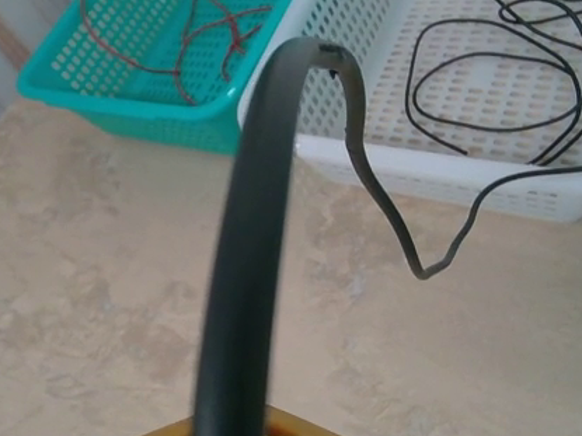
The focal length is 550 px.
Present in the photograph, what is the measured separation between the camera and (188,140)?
51.7 cm

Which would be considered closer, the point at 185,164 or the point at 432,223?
the point at 432,223

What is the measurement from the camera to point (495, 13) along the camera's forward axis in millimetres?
509

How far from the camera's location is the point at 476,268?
15.77 inches

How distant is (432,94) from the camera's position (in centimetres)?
48.3

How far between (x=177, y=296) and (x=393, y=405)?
197mm

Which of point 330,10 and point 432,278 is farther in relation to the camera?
point 330,10

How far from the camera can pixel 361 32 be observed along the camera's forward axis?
0.508 m

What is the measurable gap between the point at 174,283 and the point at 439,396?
0.231 m

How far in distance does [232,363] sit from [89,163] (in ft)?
1.925

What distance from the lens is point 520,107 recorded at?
45.1 centimetres

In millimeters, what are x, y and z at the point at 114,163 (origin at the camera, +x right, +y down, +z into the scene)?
(-188, -58, 574)

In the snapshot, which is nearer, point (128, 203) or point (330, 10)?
point (330, 10)

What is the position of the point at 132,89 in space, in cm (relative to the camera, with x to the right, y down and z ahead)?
(-18.1, -14.7, 61.8)

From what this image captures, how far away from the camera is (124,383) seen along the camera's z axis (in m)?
0.433

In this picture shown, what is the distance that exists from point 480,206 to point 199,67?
340 mm

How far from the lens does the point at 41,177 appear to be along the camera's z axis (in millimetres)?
600

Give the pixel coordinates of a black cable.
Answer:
[251,222]
